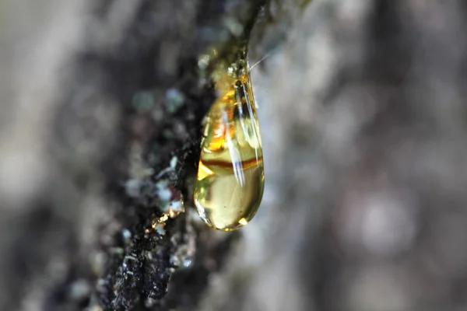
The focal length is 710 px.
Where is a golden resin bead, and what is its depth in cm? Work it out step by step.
Location: (229, 156)
Edge pixels: (225, 229), (236, 74)
Size in pixels = sqrt((236 - 225)^2 + (229 - 74)^2) = 155 px
Actual size: about 1.2 cm
Depth = focal length * actual size / size in pixels = 710 * 1.2 / 155 = 5.5 cm
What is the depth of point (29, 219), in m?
0.06
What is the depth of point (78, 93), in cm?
6.0
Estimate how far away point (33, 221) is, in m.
0.06
